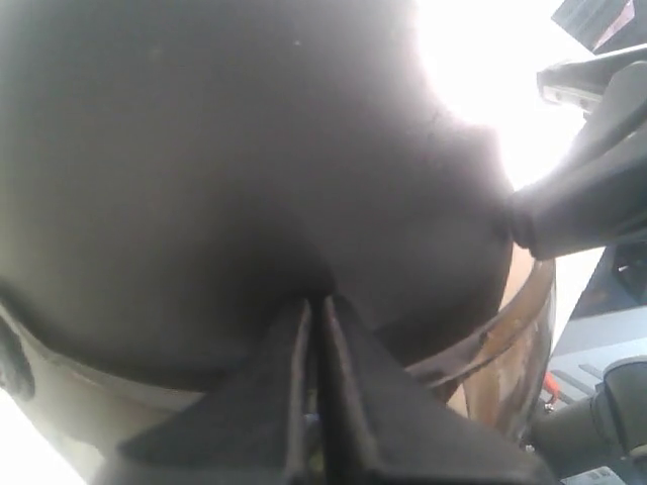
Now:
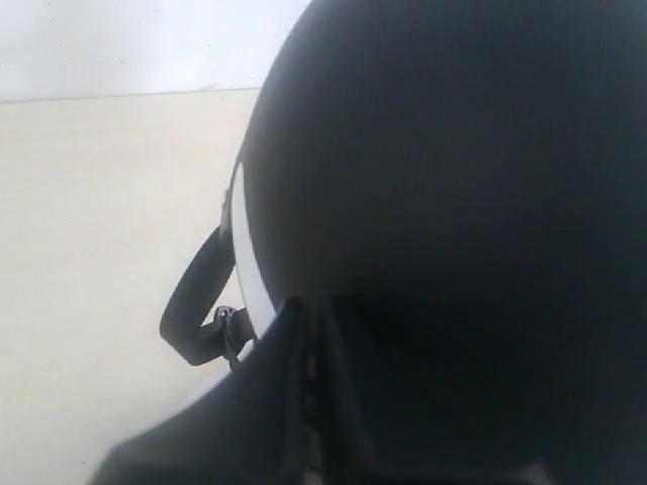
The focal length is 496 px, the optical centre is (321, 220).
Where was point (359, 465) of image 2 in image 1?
on the gripper
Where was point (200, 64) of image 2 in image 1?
out of view
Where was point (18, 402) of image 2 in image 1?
out of view
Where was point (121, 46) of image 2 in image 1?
out of view
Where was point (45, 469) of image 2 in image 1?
out of view
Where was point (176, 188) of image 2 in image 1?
out of view
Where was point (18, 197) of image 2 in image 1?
out of view
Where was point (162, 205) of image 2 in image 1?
out of view
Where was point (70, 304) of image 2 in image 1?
out of view
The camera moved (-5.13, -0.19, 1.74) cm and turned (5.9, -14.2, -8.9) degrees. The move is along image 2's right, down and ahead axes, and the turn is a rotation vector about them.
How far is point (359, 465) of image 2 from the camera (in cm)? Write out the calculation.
Same point in image 1: it moves with the camera, so can't triangulate
Depth by eye ≈ 5.3 cm
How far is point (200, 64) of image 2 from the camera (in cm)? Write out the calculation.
Same point in image 1: out of view, so can't triangulate
Depth by eye ≈ 60.6 cm
